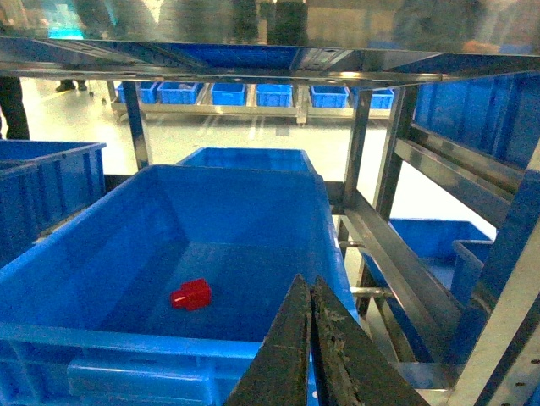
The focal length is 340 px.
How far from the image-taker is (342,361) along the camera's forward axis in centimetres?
6.7

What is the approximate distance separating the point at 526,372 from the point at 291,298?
0.501m

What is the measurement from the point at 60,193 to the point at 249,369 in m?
0.964

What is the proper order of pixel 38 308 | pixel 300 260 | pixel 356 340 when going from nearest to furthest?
pixel 356 340, pixel 38 308, pixel 300 260

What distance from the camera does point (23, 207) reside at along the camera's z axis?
716 millimetres

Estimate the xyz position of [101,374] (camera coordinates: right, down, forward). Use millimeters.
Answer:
(-120, 122, 240)

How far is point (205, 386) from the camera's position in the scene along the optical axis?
24.0 cm

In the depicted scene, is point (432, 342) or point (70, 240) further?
point (432, 342)

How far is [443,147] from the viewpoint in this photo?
803 mm

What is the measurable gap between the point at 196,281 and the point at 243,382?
48.8 centimetres

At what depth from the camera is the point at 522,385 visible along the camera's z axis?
43.3cm

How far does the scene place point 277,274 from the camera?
0.605 metres

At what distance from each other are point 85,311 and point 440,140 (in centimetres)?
80.8

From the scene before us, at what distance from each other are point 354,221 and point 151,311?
655 mm

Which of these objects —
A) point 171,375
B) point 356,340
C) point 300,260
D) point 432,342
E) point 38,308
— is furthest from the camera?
point 300,260

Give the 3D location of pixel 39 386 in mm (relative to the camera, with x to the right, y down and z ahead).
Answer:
(-180, 143, 265)

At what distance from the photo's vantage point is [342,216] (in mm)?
1054

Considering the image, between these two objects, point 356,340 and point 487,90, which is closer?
point 356,340

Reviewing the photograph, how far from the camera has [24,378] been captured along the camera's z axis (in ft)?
0.867

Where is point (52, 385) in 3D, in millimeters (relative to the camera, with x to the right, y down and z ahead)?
(-171, 144, 266)

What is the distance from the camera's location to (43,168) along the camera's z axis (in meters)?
0.784

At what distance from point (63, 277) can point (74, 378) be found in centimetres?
17.2

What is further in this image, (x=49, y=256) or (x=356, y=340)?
(x=49, y=256)
